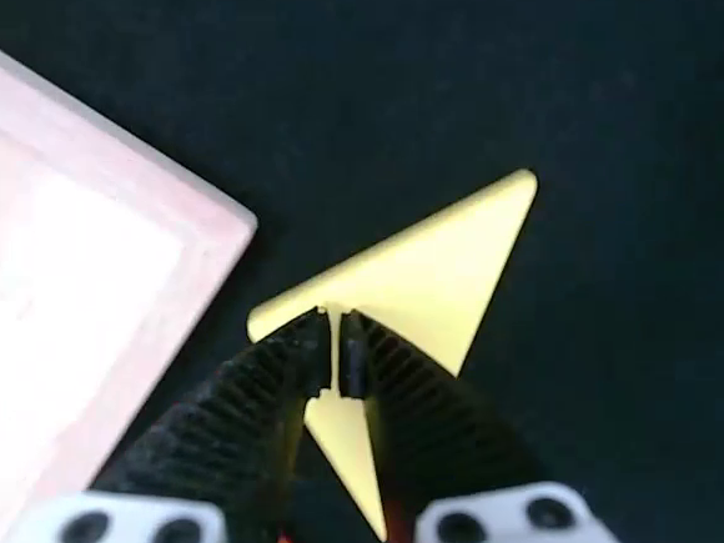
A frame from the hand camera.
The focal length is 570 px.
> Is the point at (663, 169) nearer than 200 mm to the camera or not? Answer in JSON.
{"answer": true}
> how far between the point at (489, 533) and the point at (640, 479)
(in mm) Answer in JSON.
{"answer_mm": 108}
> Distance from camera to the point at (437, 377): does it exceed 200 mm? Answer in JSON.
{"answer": false}
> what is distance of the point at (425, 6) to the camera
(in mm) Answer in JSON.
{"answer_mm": 112}
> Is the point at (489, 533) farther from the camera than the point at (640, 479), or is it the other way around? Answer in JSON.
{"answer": "point at (640, 479)"}
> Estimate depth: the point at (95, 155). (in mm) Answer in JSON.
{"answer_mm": 112}
